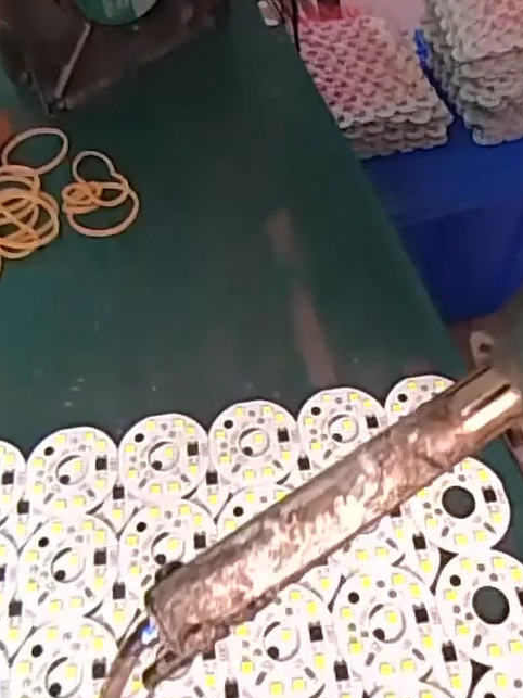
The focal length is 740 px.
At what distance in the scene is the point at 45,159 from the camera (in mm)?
341

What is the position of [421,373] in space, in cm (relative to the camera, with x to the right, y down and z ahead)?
(5.8, 0.8, 26.8)

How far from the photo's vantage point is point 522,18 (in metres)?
0.905

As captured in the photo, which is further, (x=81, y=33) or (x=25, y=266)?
(x=81, y=33)

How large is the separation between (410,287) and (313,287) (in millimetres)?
38

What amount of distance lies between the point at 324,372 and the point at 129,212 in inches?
4.58

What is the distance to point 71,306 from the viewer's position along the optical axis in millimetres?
298

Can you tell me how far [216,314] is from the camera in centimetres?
29.0

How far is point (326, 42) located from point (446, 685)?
38.24 inches

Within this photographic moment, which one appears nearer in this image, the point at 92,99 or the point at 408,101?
the point at 92,99

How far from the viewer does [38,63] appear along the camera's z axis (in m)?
0.337

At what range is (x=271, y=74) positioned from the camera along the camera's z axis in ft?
1.214

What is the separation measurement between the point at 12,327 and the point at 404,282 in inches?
6.09

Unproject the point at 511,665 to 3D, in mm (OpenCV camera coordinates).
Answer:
(70, 87, 217)

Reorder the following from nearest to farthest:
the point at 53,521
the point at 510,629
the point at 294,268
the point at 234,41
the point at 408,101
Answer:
1. the point at 510,629
2. the point at 53,521
3. the point at 294,268
4. the point at 234,41
5. the point at 408,101

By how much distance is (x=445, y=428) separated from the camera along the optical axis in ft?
0.492

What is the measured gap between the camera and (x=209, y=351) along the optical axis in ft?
0.920

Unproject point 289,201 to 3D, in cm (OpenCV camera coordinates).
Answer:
(1.2, -6.5, 31.5)

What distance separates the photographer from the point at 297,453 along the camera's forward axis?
0.835 ft

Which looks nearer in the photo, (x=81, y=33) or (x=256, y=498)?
(x=256, y=498)

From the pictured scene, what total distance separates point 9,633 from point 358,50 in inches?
37.80

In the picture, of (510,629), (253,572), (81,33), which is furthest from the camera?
(81,33)

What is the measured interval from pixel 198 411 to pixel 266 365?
0.030 metres
